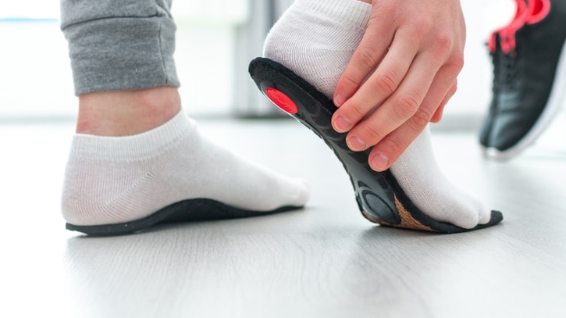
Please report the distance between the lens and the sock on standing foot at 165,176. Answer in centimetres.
96.2 cm.

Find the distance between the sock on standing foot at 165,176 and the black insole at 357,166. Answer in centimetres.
18.5 cm.

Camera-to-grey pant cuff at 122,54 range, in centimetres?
92.4 cm.

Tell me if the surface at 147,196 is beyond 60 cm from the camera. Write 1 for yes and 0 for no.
1

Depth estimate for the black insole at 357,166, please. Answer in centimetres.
88.2 cm.

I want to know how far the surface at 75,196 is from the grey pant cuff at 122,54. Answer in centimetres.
12.7 cm.

